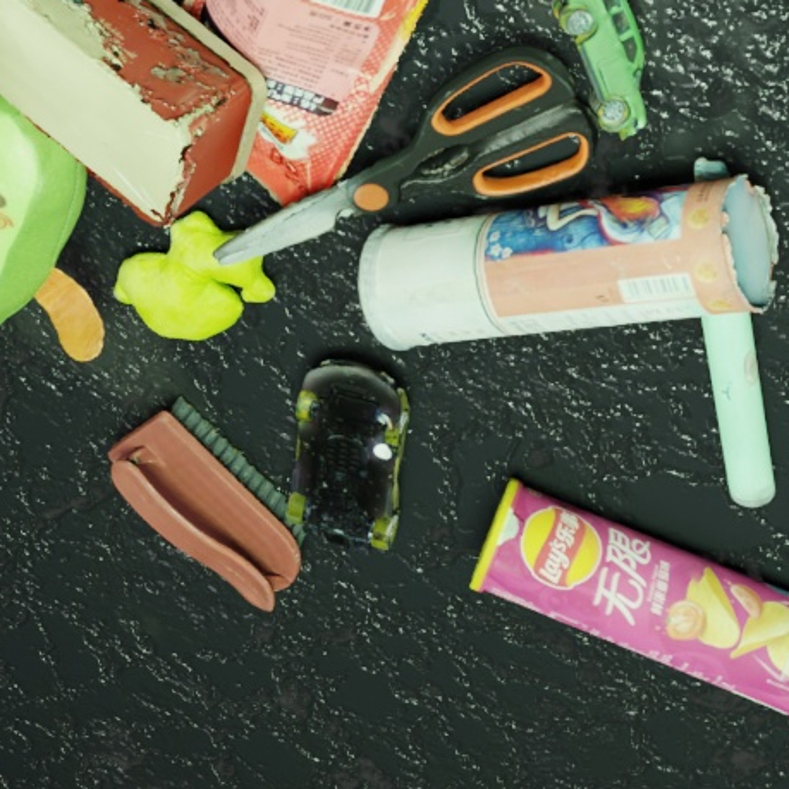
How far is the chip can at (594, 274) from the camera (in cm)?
82.8
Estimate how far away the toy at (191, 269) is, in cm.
95.5
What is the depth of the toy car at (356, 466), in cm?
98.1
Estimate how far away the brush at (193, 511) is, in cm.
102.5
